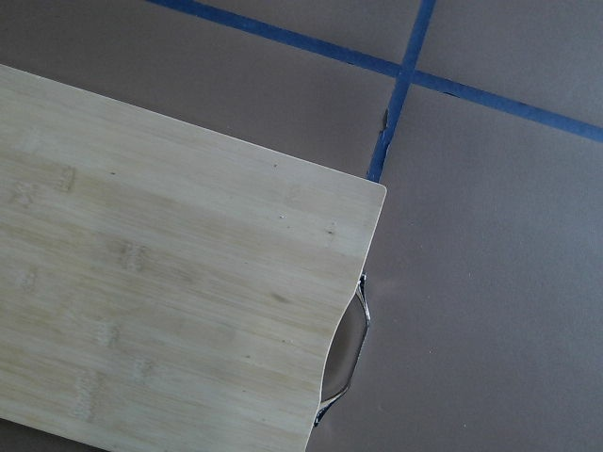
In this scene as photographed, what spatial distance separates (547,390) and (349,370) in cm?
15.3

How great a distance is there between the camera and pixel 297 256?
0.314m

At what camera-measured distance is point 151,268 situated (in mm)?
313

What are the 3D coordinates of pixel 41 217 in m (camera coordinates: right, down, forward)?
(-0.187, -0.005, 0.312)

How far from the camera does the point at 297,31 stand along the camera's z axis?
0.324 m

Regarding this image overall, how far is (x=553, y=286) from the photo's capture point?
0.329 m

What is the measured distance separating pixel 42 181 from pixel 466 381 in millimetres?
345

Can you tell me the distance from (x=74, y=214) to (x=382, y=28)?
0.862 ft

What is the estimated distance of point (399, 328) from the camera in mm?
327

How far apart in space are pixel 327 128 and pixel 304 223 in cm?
7.4

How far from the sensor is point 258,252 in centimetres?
31.4

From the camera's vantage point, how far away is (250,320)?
1.029 feet

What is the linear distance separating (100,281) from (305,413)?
0.177 m

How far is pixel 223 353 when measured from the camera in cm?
31.4

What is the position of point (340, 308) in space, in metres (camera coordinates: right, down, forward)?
(0.027, 0.061, 0.315)

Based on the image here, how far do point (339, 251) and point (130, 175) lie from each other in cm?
16.0

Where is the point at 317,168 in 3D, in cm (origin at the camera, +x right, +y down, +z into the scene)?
(1.1, -4.1, 31.5)

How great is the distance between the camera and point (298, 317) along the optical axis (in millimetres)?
314
